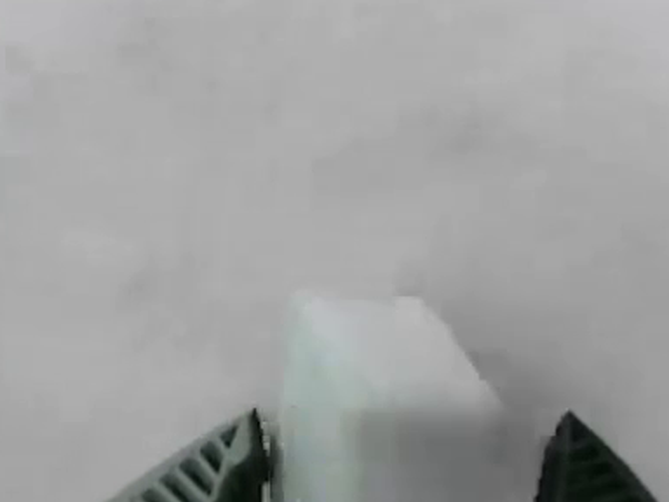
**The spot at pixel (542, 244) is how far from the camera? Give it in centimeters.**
10.8 centimetres.

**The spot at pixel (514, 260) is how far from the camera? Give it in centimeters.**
10.9 centimetres.

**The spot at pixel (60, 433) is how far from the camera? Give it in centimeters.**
11.8 centimetres.

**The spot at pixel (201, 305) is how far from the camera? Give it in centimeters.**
10.9 centimetres.

